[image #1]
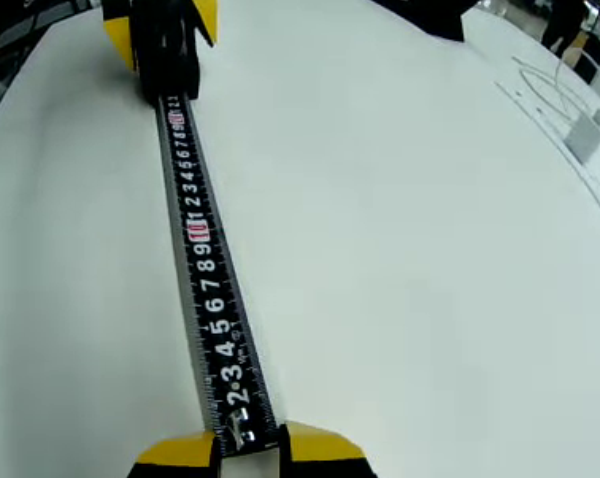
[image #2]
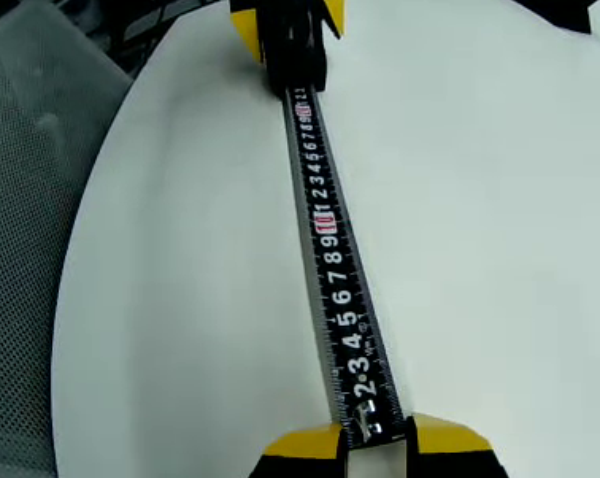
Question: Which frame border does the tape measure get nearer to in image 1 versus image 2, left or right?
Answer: left

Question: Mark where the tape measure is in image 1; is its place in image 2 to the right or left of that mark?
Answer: right

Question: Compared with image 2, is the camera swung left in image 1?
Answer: no

